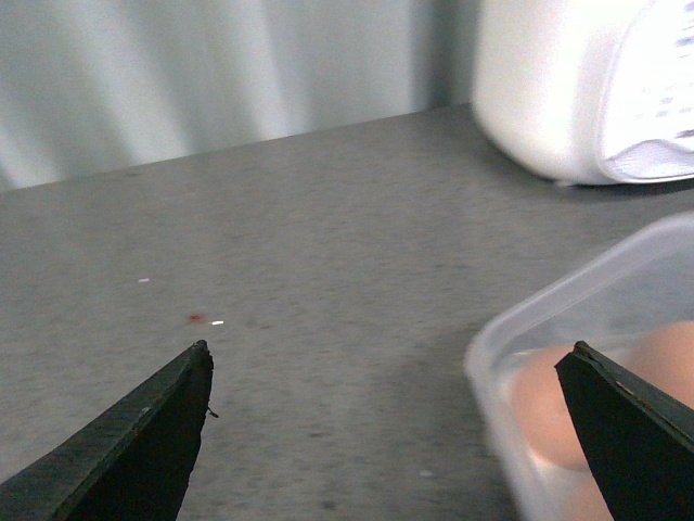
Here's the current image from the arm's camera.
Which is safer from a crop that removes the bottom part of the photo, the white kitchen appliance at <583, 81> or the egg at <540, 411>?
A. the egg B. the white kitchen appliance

B.

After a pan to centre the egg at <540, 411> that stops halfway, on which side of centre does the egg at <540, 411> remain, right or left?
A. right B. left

A.

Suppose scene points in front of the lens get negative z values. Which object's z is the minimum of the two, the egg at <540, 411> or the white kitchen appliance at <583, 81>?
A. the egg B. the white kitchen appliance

B.

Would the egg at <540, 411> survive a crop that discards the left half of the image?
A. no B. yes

B.

